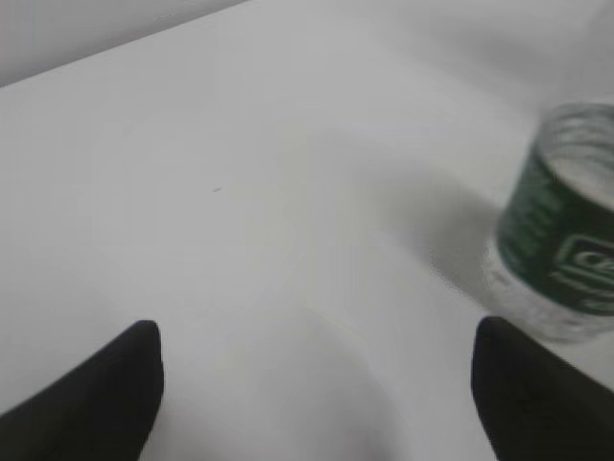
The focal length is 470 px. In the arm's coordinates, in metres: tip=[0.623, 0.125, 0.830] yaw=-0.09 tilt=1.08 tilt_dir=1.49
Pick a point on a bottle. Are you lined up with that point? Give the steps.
Bottle: at (564, 226)
Where the gripper would land if it went straight down: (316, 425)
Error right in the picture ≈ 0.078 m
Error up in the picture ≈ 0.045 m
Picture right, in the arm's axes = (cos(yaw), sin(yaw)) = (cos(-0.09), sin(-0.09)) = (0.996, -0.090)
Picture up, in the arm's axes = (-sin(yaw), cos(yaw)) = (0.090, 0.996)
Move = error right · picture right + error up · picture up = 0.078 · (0.996, -0.090) + 0.045 · (0.090, 0.996) = (0.082, 0.038) m
New position = tip + move = (0.623, 0.125) + (0.082, 0.038) = (0.705, 0.163) m
Distance to move = √(0.082² + 0.038²) = 0.090 m
Lined up (within 0.02 m)? 0.090 ≥ 0.02, so no
